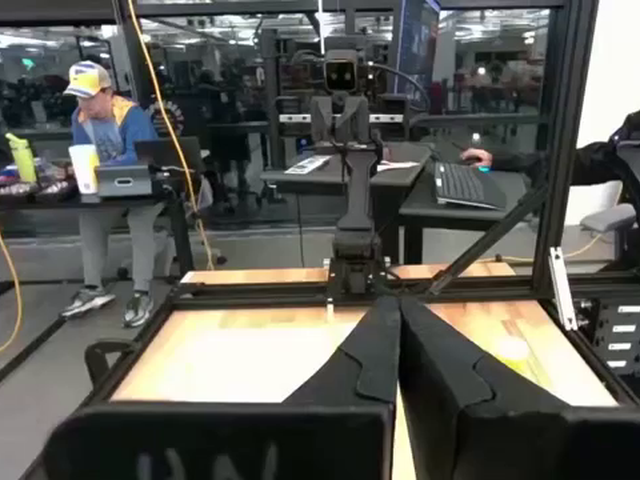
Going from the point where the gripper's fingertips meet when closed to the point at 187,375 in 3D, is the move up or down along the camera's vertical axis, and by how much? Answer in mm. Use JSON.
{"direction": "down", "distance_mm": 184}

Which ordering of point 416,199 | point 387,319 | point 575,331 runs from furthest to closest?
1. point 416,199
2. point 575,331
3. point 387,319

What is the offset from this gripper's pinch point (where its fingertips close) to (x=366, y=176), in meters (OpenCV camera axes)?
(0.059, -0.127, 0.623)

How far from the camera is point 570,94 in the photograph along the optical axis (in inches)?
25.09

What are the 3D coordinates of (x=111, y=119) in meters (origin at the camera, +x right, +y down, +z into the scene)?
(-1.017, -0.592, 2.214)

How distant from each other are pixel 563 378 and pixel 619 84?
2.961 m

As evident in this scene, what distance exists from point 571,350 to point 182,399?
0.601 m

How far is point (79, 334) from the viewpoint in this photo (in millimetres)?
2234

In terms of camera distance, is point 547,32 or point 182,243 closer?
point 182,243

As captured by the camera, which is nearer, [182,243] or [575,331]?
[575,331]

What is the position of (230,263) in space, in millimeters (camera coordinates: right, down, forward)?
(-583, 154, 2901)

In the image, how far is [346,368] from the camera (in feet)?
0.223

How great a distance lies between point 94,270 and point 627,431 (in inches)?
110.00

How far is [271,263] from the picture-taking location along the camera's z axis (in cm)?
287.0

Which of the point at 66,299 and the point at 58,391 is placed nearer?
the point at 58,391

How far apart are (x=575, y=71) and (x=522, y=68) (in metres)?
3.004

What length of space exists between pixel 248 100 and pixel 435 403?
3463mm

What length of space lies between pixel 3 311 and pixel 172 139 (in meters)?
1.372

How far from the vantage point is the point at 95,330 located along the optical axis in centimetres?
226.6

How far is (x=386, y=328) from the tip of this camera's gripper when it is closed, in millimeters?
25

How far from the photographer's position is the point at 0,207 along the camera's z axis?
1.933 meters

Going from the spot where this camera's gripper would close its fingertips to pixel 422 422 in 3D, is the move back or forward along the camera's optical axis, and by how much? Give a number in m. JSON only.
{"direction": "back", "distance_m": 0.032}

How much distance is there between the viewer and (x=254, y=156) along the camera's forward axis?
135.87 inches

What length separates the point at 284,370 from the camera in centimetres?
66.5

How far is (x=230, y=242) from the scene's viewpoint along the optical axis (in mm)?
3267

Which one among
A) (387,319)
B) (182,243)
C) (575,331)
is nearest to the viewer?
(387,319)

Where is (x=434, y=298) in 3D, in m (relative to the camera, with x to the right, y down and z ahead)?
(0.220, 0.112, 0.813)
